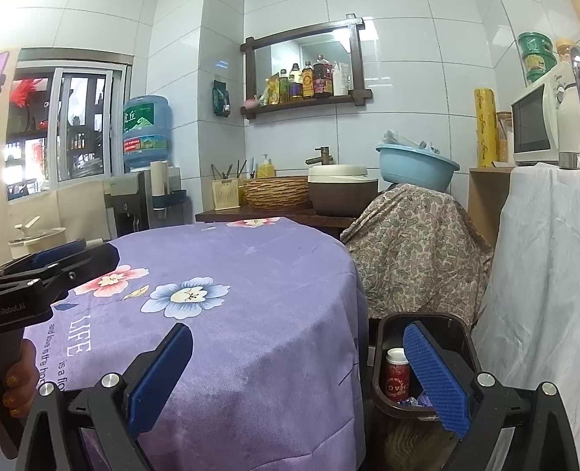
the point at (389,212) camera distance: 85.0 centimetres
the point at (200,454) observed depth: 16.3 centimetres
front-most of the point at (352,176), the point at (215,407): the point at (215,407)
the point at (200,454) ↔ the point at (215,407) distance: 5.2 centimetres
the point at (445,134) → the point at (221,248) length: 115.9 centimetres
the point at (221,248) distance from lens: 59.1 centimetres
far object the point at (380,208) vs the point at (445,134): the point at (445,134)
